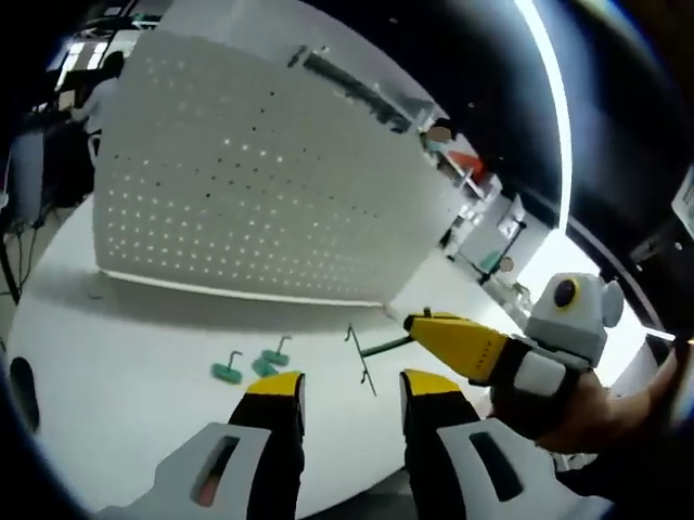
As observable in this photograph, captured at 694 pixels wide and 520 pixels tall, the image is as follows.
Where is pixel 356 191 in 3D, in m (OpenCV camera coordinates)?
(0.010, -0.122, 0.367)

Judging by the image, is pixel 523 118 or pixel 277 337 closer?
pixel 277 337

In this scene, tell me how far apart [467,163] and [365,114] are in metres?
4.364

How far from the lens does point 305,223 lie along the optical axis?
1.195 feet

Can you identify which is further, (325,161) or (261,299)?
(261,299)

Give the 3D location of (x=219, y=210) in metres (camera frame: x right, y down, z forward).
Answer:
(-0.184, -0.076, 0.281)

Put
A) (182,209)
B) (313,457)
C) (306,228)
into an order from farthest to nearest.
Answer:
(306,228) > (182,209) > (313,457)

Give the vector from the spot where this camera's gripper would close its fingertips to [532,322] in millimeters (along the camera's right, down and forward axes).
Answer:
(157, -2, 21)

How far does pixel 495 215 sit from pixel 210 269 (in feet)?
18.119

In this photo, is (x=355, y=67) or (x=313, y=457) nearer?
(x=313, y=457)

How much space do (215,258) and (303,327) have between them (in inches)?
8.16

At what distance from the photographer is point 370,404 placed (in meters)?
0.348

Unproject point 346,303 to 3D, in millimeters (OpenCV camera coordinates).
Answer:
(-9, 96, 564)

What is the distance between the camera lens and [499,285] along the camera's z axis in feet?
9.000

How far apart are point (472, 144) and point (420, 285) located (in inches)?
152.33

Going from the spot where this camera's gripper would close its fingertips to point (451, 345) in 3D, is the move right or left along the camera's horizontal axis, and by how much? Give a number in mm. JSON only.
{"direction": "right", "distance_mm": 50}

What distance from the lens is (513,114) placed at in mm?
1920

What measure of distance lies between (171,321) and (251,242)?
183 millimetres

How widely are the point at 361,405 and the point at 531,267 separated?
558.7 cm

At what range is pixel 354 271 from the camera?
49.7 centimetres

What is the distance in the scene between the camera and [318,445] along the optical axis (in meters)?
0.242

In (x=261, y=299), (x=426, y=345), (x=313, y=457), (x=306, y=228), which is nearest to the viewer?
(x=426, y=345)

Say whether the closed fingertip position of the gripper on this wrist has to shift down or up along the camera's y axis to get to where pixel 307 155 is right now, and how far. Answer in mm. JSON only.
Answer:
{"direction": "up", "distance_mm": 202}

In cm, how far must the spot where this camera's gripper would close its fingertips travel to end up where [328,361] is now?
29.3

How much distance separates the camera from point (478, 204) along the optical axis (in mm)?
4150

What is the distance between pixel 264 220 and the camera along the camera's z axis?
12.83 inches

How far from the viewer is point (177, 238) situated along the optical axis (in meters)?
0.270
